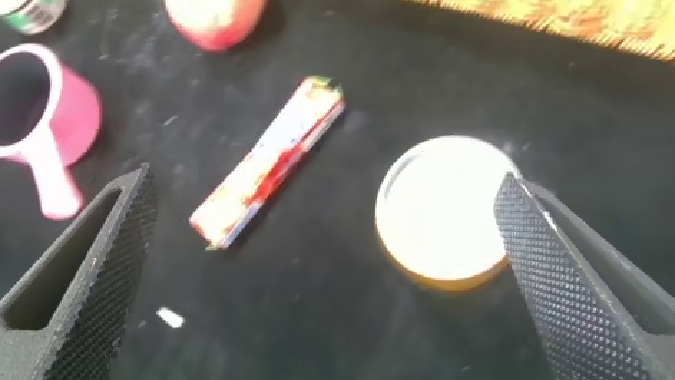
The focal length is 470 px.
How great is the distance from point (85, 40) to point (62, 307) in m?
0.397

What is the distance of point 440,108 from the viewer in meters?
0.305

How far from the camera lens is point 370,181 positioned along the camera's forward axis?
303 millimetres

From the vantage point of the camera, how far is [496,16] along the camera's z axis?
311mm

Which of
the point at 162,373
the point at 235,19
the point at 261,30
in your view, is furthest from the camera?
the point at 261,30

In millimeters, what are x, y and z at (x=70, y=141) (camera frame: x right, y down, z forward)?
(-208, -38, 345)

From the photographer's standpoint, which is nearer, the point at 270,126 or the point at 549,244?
the point at 549,244

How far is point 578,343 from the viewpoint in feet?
0.303

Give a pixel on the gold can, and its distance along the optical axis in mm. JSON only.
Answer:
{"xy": [449, 214], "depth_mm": 197}

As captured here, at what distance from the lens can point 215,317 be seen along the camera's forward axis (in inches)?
11.93

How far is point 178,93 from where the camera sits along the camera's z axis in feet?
1.171

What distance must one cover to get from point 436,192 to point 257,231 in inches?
5.90

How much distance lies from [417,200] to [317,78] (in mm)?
162

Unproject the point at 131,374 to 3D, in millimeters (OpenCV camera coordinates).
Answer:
(-144, 129, 306)

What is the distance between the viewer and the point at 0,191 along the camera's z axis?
37.7cm

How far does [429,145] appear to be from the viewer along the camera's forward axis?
20.5 centimetres

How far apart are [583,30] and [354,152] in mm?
150

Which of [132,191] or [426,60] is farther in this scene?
[426,60]
